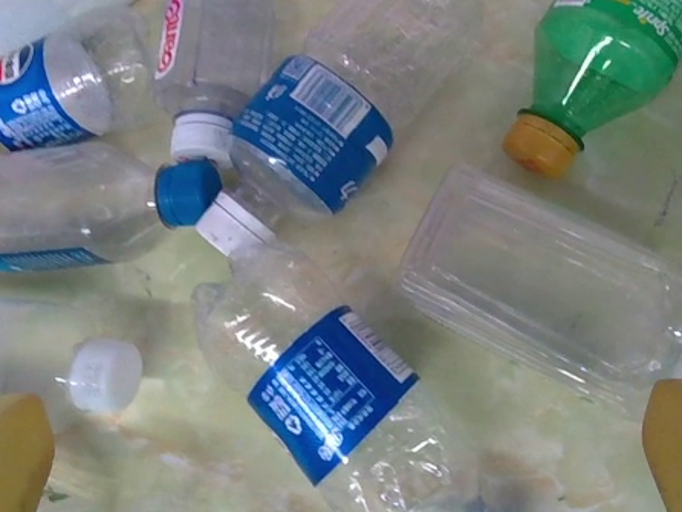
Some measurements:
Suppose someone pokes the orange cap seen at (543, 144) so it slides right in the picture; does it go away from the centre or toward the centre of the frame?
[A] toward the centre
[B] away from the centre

B

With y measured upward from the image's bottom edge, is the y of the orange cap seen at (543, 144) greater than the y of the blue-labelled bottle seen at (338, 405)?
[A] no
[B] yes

B

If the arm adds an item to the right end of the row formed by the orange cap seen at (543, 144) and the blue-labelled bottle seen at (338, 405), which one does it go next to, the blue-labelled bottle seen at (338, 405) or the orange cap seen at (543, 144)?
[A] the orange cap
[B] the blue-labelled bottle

A

